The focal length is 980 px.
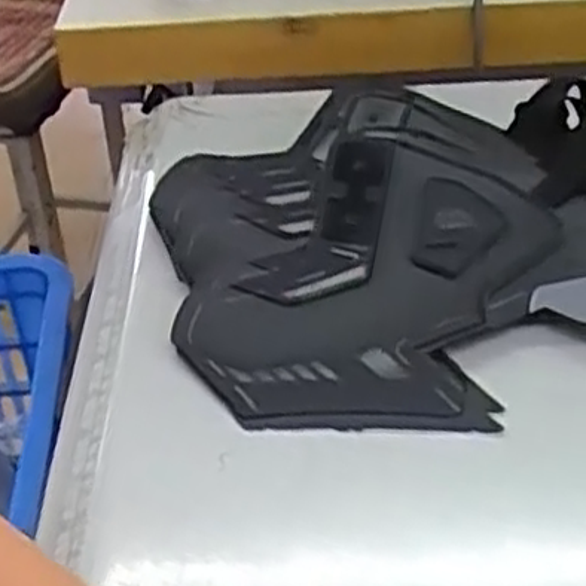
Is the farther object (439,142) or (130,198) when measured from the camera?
(130,198)

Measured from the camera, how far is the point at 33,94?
1240mm

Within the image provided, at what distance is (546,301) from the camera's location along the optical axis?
0.465m

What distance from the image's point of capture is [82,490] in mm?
421

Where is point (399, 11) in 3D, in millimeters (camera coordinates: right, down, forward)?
(74, -196, 680)

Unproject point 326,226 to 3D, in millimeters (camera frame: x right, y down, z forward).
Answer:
(17, -34, 503)

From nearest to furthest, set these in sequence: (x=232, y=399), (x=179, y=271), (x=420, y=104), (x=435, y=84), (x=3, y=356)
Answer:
(x=232, y=399) → (x=179, y=271) → (x=420, y=104) → (x=435, y=84) → (x=3, y=356)

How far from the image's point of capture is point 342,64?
2.305ft

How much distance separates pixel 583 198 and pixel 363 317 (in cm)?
12.9

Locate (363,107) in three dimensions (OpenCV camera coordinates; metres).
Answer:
(0.040, -0.105, 0.555)

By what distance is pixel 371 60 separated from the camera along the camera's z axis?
69.3 centimetres

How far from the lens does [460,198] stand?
49.3 centimetres

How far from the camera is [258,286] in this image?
0.484 metres

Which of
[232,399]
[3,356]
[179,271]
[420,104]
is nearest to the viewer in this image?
[232,399]

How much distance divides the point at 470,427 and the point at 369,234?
0.371 ft

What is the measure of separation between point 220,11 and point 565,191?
0.312m

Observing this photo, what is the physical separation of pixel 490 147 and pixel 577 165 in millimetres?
46

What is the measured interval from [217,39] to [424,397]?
359mm

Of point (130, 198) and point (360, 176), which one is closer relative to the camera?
point (360, 176)

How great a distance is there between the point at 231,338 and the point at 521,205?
6.22 inches

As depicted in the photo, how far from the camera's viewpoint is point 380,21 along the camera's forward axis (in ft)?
2.230

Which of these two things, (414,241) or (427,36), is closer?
(414,241)

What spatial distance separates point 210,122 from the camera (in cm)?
63.6
